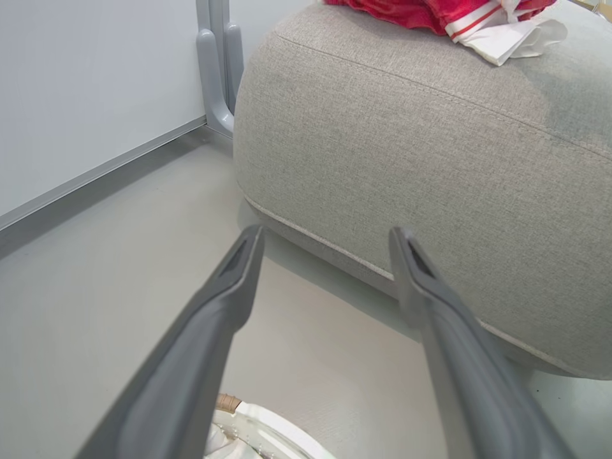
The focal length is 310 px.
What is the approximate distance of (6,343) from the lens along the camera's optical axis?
0.381m

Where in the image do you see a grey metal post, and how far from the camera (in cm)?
(218, 64), 59.6 cm

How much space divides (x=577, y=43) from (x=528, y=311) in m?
0.306

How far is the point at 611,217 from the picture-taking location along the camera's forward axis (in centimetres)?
23.1

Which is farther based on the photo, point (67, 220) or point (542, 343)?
point (67, 220)

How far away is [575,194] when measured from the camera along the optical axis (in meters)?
0.236

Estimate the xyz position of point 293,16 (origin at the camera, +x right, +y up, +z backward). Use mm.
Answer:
(-14, 239, -335)

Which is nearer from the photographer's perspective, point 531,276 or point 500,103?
point 500,103

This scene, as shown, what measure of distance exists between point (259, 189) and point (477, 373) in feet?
1.209

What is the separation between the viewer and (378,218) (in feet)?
1.076

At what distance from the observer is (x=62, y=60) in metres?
0.382

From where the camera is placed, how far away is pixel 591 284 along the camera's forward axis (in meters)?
0.258

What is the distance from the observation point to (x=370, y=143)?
0.950ft

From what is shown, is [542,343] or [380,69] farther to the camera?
[542,343]

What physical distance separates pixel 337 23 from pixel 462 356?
0.341 meters

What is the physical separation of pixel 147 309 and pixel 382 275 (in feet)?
1.054

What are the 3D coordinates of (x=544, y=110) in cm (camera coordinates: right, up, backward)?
(19.9, 9.9, -24.2)

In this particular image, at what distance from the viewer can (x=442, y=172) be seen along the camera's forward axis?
10.66 inches

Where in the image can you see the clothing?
(419, 9)
